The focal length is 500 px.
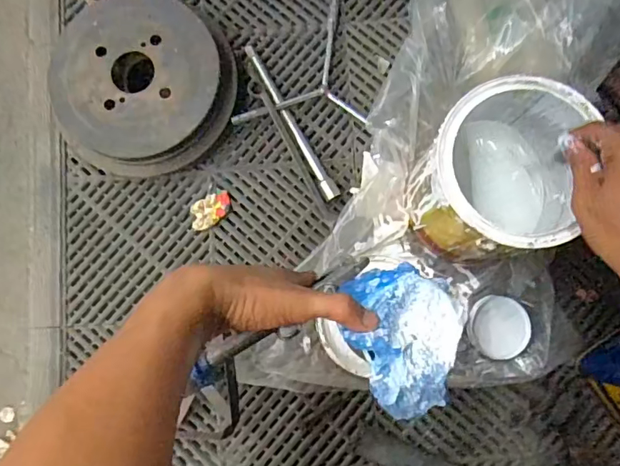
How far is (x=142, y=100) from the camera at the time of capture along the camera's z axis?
2.050ft

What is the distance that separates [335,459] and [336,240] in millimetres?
275

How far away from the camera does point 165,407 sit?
0.28 metres

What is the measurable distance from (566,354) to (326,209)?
0.35 m

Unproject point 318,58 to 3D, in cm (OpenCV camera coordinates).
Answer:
(1.1, -24.2, 69.6)

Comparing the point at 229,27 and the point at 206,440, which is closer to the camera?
the point at 206,440

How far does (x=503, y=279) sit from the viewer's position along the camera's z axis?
2.091ft

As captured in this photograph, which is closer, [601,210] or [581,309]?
[601,210]

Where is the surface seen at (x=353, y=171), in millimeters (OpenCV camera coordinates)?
(58, -83, 677)

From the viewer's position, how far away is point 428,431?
63.8cm

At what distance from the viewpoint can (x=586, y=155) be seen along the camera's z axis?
1.314 feet

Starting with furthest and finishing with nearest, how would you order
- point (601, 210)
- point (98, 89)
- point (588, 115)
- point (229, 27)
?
point (229, 27) → point (98, 89) → point (588, 115) → point (601, 210)

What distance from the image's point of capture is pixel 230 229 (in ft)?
2.22

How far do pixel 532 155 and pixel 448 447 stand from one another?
0.38 metres

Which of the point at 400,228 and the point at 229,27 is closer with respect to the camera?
the point at 400,228

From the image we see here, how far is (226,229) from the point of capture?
2.215ft

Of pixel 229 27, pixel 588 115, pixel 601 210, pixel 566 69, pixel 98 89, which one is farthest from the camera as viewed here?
pixel 229 27

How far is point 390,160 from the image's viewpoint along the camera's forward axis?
635 mm

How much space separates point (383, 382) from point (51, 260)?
0.51m

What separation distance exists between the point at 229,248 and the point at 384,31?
36.9 cm

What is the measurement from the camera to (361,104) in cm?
68.8

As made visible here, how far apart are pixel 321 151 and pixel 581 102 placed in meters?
0.32

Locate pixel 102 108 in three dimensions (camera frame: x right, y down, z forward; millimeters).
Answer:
(-257, -154, 622)
